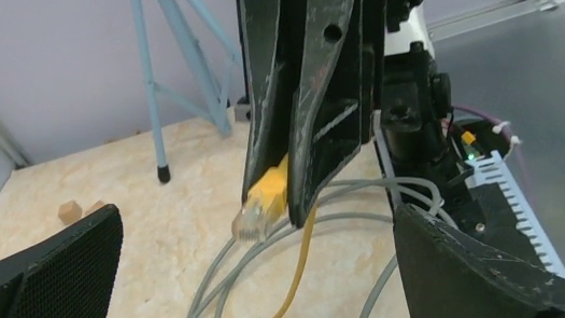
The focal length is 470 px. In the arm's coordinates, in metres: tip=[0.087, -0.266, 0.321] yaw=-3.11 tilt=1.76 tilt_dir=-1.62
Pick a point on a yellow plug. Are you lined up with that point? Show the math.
Yellow plug: pixel (265, 205)
Going straight down, the gripper lands at: (265, 229)
Offset right in the image ≈ 0.000 m
Offset up in the image ≈ 0.011 m
Image right, in the arm's axes = (cos(yaw), sin(yaw)) = (cos(-3.11), sin(-3.11)) = (-1.000, -0.032)
Image up, in the arm's axes = (-sin(yaw), cos(yaw)) = (0.032, -1.000)
Move = offset right × image right + offset up × image up = 0.000 × (-1.000, -0.032) + 0.011 × (0.032, -1.000) = (0.000, -0.011) m
Goal = tip + move = (0.087, -0.266) + (0.000, -0.011) = (0.087, -0.277) m
Distance to move = √(0.000² + (-0.011)²) = 0.011 m
Lined up (within 0.02 m)? 0.011 < 0.02, so yes
